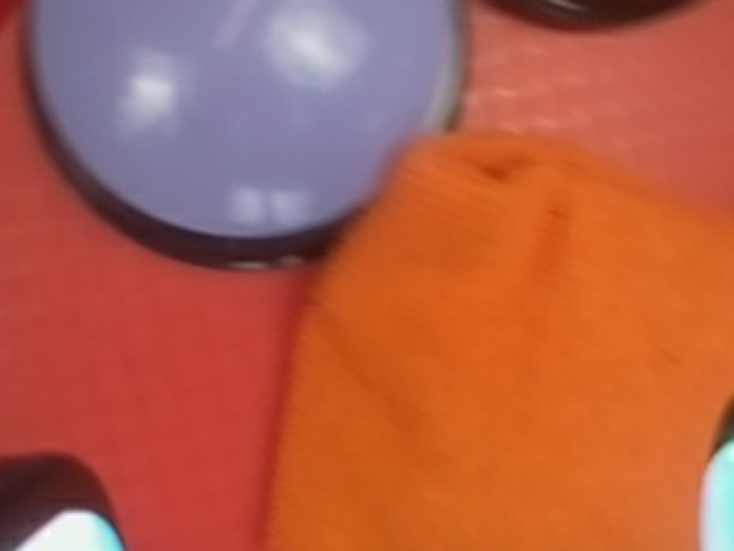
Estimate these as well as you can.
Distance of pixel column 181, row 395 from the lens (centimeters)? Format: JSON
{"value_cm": 17.1}
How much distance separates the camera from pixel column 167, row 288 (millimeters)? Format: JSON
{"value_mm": 167}
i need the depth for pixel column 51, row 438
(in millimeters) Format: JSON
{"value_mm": 169}
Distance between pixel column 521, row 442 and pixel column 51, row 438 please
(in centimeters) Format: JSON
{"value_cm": 9.8}
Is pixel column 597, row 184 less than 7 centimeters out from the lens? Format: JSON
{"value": false}
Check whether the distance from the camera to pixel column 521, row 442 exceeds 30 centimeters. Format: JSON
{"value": false}
